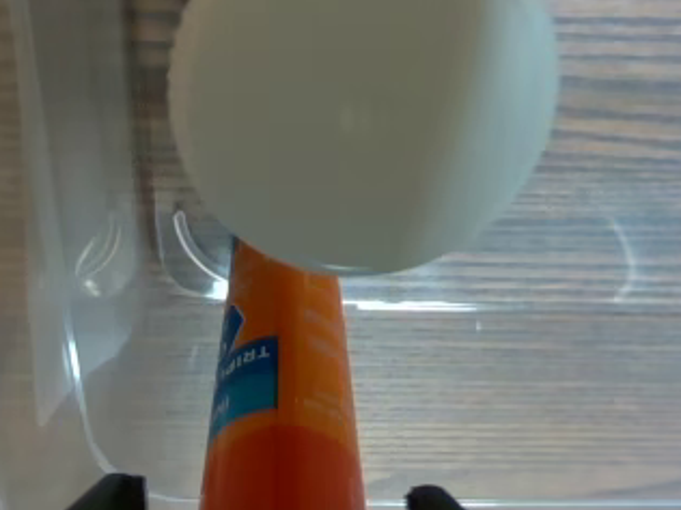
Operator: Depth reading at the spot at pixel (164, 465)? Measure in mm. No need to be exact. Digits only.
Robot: 217
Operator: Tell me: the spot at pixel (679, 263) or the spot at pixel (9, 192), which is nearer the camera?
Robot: spot at pixel (9, 192)
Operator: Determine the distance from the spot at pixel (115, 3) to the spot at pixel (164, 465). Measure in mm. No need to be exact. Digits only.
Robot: 139
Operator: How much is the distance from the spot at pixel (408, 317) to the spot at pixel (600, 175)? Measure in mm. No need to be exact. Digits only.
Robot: 62
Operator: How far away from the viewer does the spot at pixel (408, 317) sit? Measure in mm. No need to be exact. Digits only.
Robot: 200
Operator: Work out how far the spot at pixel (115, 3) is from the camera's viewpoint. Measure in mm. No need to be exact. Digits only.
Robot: 154
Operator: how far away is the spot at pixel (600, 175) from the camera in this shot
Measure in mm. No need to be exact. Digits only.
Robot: 185
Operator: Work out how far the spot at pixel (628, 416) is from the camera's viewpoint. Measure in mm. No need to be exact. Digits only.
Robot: 224
